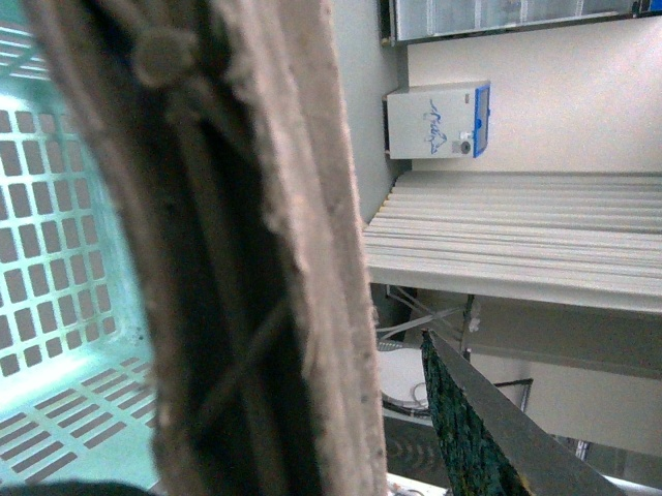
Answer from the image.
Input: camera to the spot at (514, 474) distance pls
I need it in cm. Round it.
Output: 6 cm
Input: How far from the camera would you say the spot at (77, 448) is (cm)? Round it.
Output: 28 cm
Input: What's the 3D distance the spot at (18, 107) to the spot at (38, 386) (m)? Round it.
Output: 0.19 m
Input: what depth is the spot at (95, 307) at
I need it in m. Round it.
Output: 0.33 m
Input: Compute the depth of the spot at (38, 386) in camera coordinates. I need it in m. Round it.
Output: 0.30 m
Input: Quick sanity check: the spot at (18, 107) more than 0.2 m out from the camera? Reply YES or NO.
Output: YES
